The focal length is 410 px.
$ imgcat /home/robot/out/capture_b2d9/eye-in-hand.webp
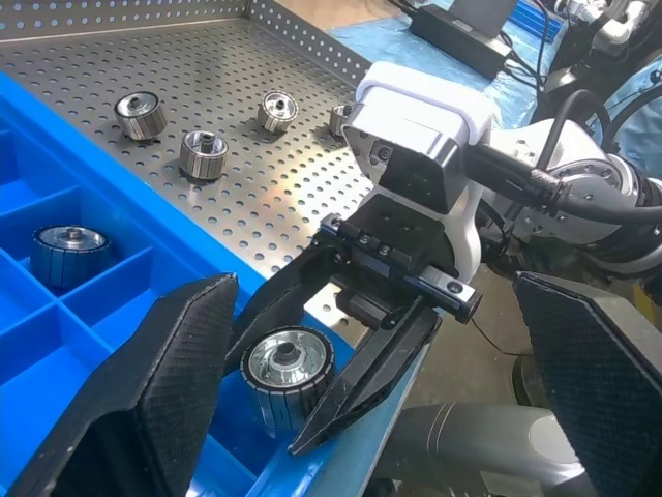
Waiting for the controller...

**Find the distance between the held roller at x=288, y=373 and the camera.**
14.7 centimeters

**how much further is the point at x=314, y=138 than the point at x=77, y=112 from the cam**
10.6 centimeters

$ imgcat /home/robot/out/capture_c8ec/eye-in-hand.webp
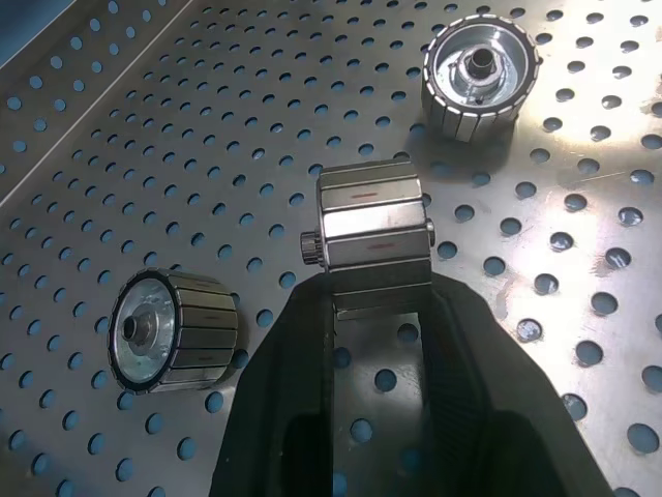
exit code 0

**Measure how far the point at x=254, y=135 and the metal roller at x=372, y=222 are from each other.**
11.3 centimeters

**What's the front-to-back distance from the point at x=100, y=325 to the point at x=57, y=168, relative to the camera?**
5.3 centimeters

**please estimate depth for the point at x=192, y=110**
20.0 centimeters

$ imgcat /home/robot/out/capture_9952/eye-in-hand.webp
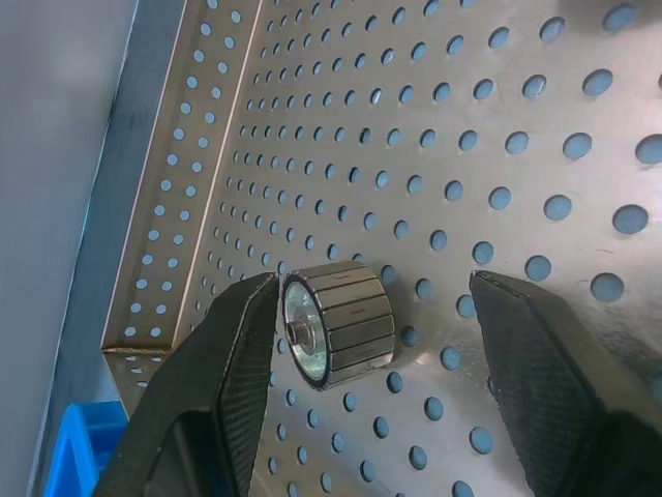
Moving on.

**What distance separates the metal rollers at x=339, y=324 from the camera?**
10.8 centimeters

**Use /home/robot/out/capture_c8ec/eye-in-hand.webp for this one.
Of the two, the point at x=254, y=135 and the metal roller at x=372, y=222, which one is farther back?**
The point at x=254, y=135

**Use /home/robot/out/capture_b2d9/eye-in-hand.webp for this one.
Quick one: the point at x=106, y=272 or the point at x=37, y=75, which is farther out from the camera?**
The point at x=37, y=75

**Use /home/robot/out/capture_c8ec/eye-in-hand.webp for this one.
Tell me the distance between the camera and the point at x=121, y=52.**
22.8 centimeters

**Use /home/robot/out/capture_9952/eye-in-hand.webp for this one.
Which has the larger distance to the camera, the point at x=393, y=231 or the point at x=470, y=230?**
The point at x=393, y=231

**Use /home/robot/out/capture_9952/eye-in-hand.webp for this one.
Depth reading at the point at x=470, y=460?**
10.3 centimeters

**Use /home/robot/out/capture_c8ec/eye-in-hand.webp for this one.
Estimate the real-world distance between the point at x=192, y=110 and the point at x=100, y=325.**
11.1 centimeters

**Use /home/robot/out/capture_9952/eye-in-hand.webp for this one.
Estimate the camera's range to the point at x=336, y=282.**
11.4 centimeters

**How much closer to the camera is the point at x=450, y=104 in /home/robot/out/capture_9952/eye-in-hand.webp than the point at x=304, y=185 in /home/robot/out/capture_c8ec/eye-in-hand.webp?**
3.3 centimeters

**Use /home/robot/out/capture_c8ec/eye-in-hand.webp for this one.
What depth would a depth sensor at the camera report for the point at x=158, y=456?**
12.3 centimeters

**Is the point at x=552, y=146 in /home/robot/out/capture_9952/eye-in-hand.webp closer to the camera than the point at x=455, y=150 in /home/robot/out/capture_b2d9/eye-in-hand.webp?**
Yes

